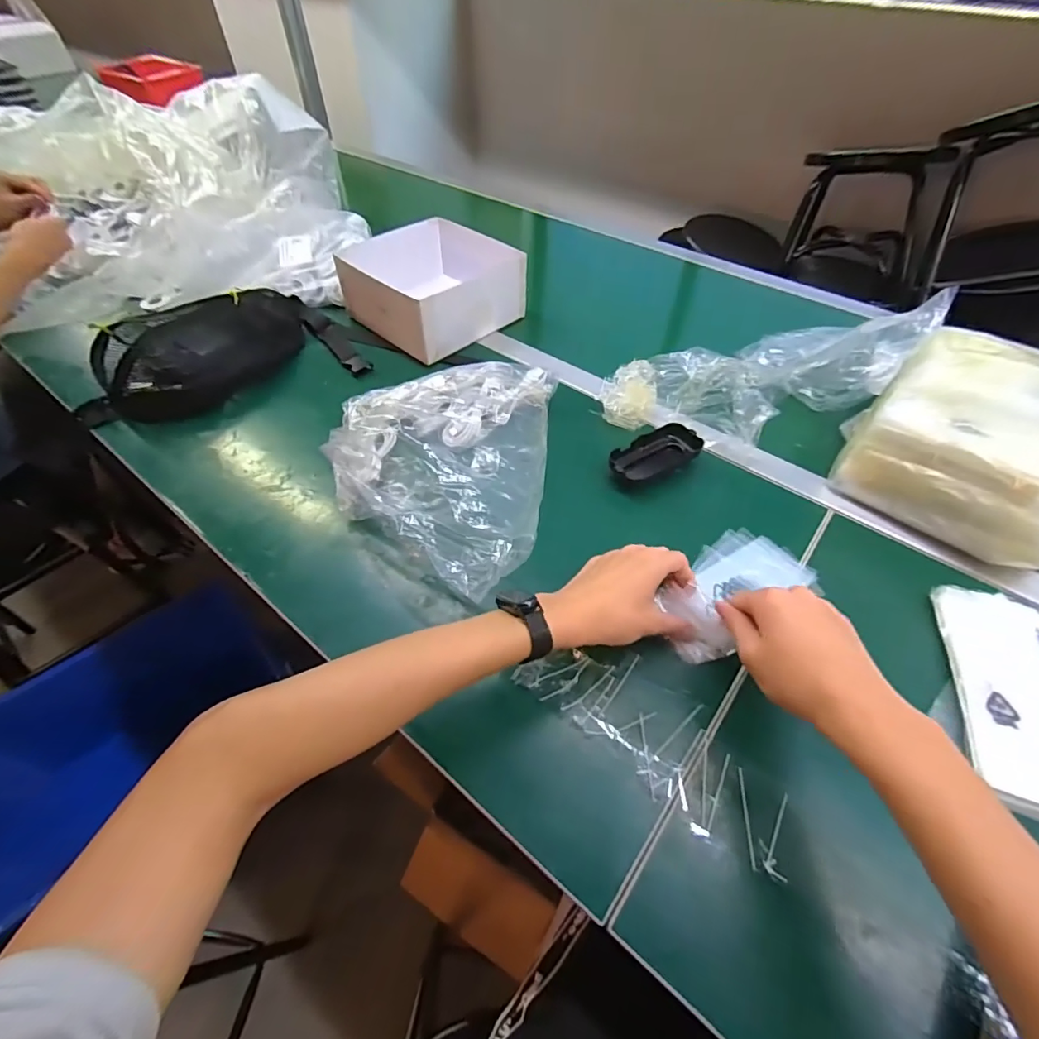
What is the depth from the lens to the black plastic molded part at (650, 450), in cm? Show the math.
Opposite edges: (614, 479), (696, 433)
Physical span parallel to the image plane ≈ 10.6 cm
Span in pixels = sqrt((696 - 614)^2 + (479 - 433)^2) = 94 px
Focal length ≈ 500 px
Depth = focal length * physical span / span in pixels = 500 * 10.6 / 94 = 56.4 cm
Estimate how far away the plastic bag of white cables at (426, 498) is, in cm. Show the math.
Opposite edges: (473, 363), (473, 606)
Physical span parallel to the image plane ≈ 25.8 cm
Span in pixels = 606 - 363 = 243 px
Depth = focal length * physical span / span in pixels = 500 * 25.8 / 243 = 53.1 cm
